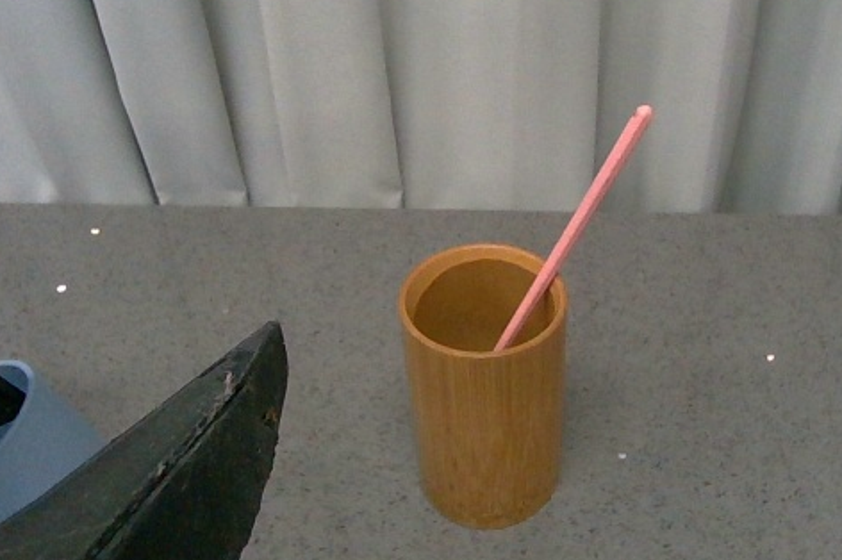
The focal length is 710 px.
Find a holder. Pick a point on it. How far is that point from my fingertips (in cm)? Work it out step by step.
Where the fingertips would meet: pixel (560, 341), depth ≈ 10.0 cm
Holder: pixel (482, 423), depth ≈ 33.4 cm
Ahead = object depth − fingertip depth = 33.4 − 10.0 = 23.4 cm
Right of the fingertips ≈ -1.9 cm
Down from the fingertips ≈ 9.2 cm
Distance = √(ahead² + right² + down²) = √(23.4² + (-1.9)² + 9.2²) = 25.2 cm
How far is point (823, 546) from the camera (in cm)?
36.7
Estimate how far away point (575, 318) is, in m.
0.516
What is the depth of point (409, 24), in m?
0.581
